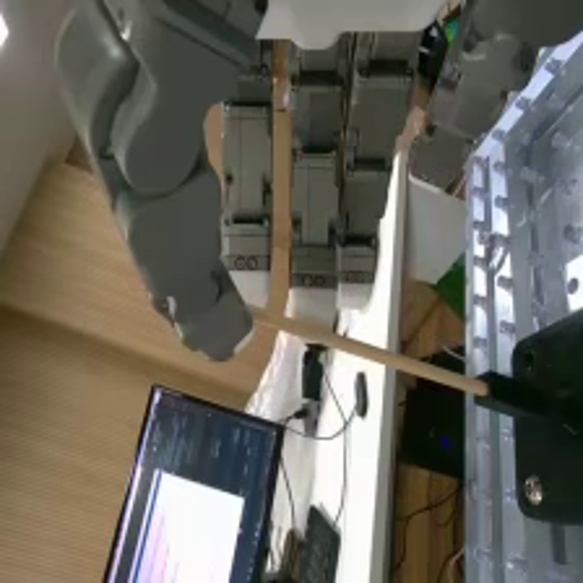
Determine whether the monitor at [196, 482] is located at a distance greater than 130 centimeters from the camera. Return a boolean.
false

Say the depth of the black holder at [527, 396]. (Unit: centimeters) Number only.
15.8

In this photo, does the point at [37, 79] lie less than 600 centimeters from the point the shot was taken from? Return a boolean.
true

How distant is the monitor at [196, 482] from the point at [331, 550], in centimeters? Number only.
36.0

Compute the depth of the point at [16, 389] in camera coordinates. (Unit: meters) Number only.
2.325

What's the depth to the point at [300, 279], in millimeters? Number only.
173

